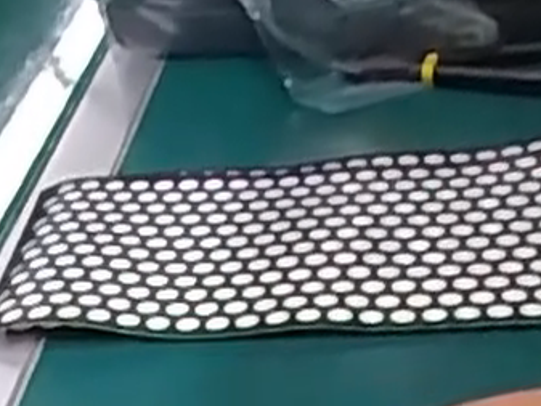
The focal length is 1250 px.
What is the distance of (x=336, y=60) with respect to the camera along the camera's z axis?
0.74m

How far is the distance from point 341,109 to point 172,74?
0.444 ft

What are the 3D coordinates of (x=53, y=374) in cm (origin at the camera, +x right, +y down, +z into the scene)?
(-8.7, 6.9, 50.1)

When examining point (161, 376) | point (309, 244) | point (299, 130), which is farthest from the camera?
point (299, 130)

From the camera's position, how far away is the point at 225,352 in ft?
1.65

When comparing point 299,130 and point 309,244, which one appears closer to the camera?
point 309,244

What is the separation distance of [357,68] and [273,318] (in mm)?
245

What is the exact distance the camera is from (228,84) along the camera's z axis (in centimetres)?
75.3

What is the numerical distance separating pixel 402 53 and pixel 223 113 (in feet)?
0.35

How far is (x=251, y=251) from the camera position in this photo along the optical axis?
559 millimetres

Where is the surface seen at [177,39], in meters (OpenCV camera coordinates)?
(-0.057, -0.101, 0.767)

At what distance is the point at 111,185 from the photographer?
2.014 feet

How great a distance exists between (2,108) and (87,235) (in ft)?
0.72

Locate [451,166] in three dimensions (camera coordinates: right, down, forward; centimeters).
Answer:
(8.7, -1.8, 60.3)

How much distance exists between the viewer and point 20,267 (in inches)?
21.90

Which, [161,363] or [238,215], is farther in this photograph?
[238,215]

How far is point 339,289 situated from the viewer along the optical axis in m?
0.52

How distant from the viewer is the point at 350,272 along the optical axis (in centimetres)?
53.4

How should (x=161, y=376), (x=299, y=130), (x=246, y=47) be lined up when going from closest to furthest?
1. (x=161, y=376)
2. (x=299, y=130)
3. (x=246, y=47)

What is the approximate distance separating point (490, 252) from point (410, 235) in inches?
1.54

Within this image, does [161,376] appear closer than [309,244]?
Yes

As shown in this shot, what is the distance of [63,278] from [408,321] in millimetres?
150

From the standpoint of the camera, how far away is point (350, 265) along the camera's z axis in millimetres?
537
